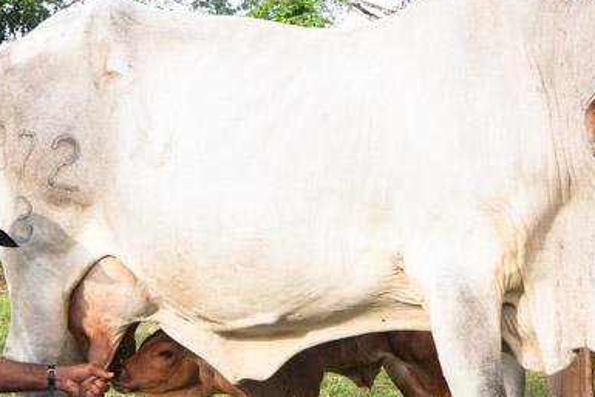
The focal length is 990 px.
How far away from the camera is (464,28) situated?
334cm

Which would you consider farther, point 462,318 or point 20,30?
point 20,30

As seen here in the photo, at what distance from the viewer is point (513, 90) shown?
3.18 m

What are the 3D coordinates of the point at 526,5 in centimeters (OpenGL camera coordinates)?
(76, 64, -337)

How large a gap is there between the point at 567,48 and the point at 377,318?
1.10 metres

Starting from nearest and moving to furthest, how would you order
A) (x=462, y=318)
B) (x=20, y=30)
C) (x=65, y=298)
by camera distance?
(x=462, y=318) → (x=65, y=298) → (x=20, y=30)

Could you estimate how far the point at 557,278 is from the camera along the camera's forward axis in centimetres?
321

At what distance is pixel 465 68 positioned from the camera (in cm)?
323

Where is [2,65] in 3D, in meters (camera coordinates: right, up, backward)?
(-1.20, 0.54, -4.05)

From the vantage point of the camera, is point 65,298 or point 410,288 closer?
point 410,288

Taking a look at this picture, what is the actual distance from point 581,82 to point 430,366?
1.88 m

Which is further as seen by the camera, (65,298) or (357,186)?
(65,298)

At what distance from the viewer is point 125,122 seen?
148 inches

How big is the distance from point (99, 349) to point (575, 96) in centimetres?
216

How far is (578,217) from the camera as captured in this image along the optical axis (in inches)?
125

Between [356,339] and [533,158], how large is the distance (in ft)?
5.09

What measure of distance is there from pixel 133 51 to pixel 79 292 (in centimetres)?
99

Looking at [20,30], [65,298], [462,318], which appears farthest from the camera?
[20,30]

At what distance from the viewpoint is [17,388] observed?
136 inches

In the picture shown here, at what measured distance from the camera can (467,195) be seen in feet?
10.1

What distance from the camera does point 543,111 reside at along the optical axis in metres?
3.15

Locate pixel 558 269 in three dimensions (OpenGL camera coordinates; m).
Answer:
(0.84, -0.23, -3.20)

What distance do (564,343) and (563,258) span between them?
0.90ft
